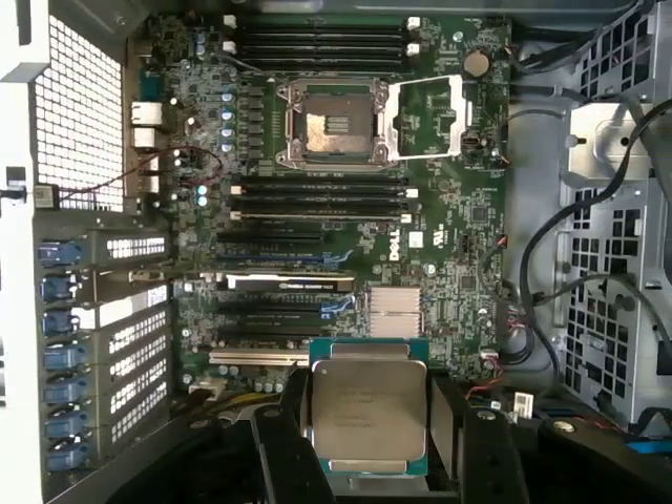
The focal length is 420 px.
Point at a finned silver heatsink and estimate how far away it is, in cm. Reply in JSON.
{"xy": [395, 305], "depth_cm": 35.4}
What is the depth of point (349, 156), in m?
0.351
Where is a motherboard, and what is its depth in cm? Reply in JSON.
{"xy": [332, 207], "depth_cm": 35.2}
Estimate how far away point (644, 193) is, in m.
0.274
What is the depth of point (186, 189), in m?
0.354
